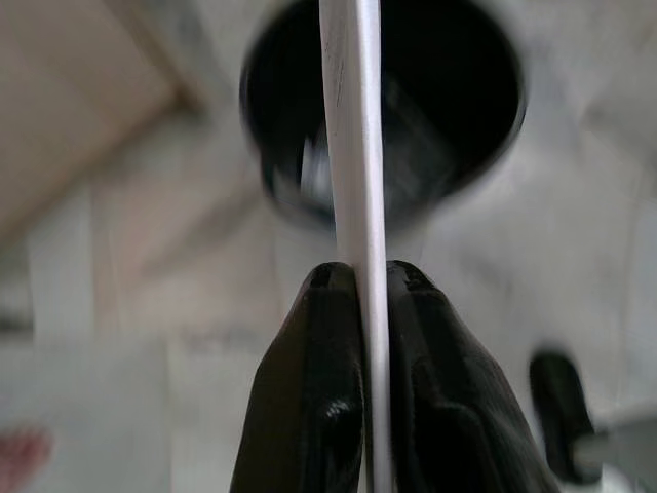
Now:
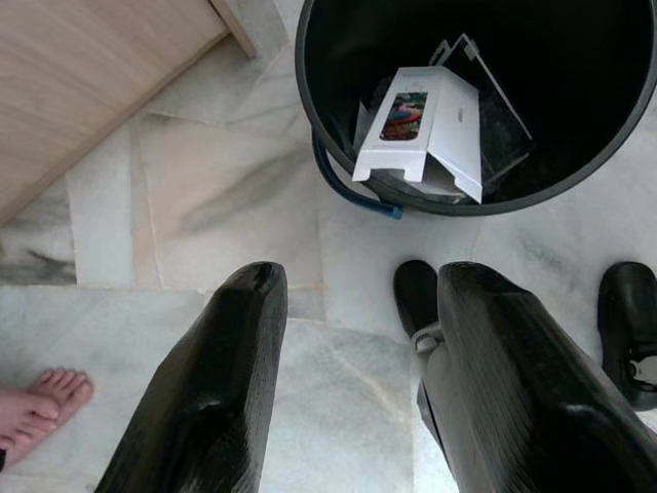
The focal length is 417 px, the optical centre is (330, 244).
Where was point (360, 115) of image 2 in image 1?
[299, 160]
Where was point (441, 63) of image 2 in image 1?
hidden
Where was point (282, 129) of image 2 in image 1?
[234, 179]
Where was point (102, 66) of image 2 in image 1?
[65, 129]
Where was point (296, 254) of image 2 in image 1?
[251, 290]
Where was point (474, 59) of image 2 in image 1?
[390, 107]
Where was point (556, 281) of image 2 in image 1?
[487, 294]
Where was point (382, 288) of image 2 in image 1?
hidden
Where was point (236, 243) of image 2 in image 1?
[195, 285]
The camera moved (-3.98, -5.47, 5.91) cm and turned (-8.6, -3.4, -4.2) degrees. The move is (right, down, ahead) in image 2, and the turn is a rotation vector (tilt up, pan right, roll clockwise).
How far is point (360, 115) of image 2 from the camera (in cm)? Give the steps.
In image 1: (299, 160)
Lens distortion: small
With the camera's turn undone = (299, 160) rotated by (8.6, 3.4, 4.2) degrees = (332, 91)
Shift in x = 332 - 360 = -28 px
Pixels from centre = 332 - 330 = 2 px
Depth = (focal length * move right - pixels from centre * move ahead) / shift = (417 * (-3.98) - 2 * 5.91) / (-28) = (-1659.66 - 11.82) / (-28) = -1671.48 / (-28) = 59.7 cm
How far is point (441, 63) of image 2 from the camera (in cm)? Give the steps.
In image 1: hidden, so can't triangulate
Depth ≈ 57.1 cm
